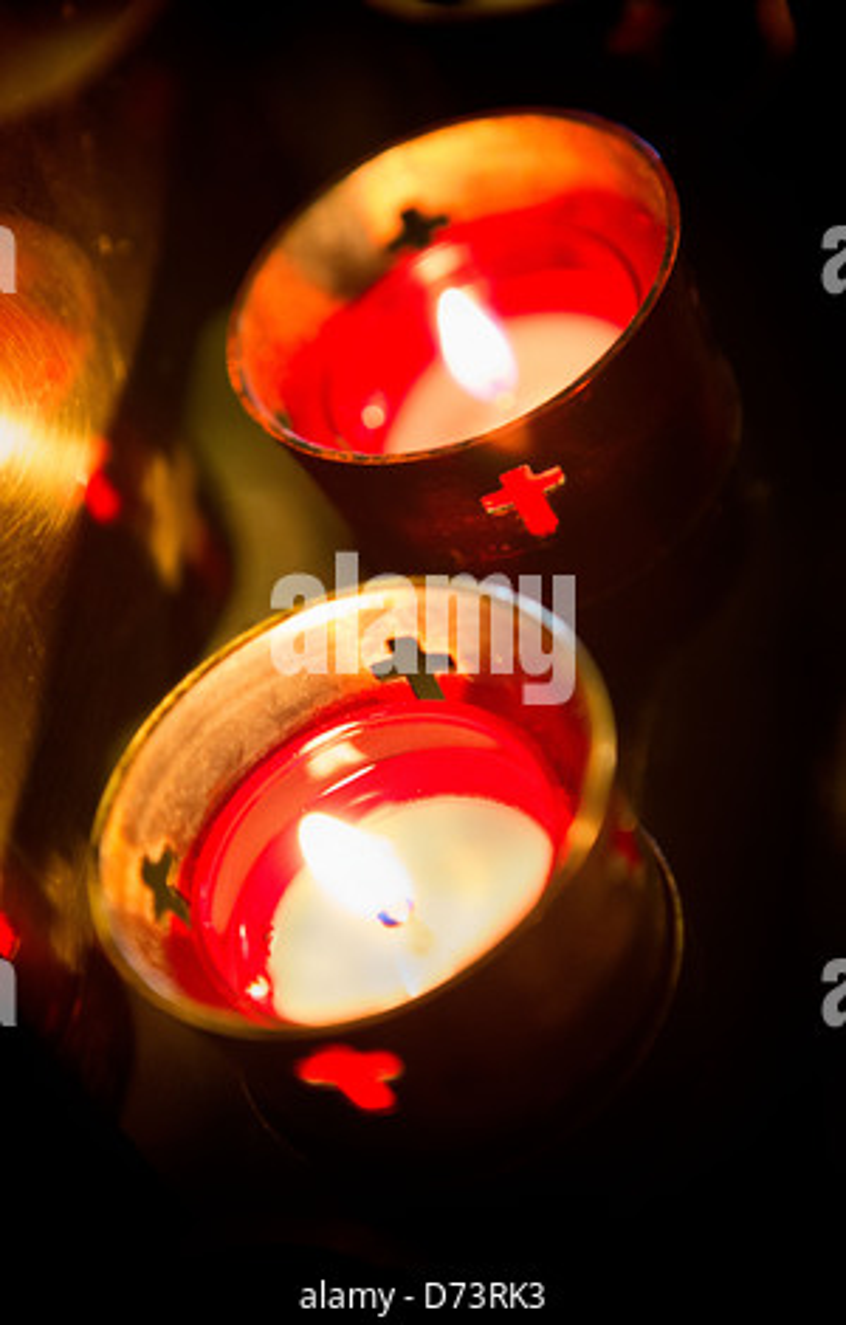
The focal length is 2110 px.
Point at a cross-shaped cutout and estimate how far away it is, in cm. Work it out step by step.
Position in the image: (353, 1075)
Endpoints: (300, 1061), (393, 1089)
Size in the image = √((393 - 300)² + (1089 - 1061)²) = 97 px
True size ≈ 1.0 cm
Depth = focal length · true size / size in the image = 2110 · 1.0 / 97 = 21.8 cm
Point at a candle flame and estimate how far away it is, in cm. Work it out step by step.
Position in the image: (475, 348)
Endpoints: (444, 291), (503, 398)
Size in the image = √((503 - 444)² + (398 - 291)²) = 122 px
True size ≈ 1.8 cm
Depth = focal length · true size / size in the image = 2110 · 1.8 / 122 = 31.1 cm
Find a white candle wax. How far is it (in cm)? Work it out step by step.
Position in the image: (444, 920)
Endpoints: (274, 1002), (537, 824)
Size in the image = √((537 - 274)² + (1002 - 824)²) = 318 px
True size ≈ 4.0 cm
Depth = focal length · true size / size in the image = 2110 · 4.0 / 318 = 26.5 cm
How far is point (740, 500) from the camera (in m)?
0.285
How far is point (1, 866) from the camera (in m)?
0.269
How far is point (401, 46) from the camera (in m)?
0.365
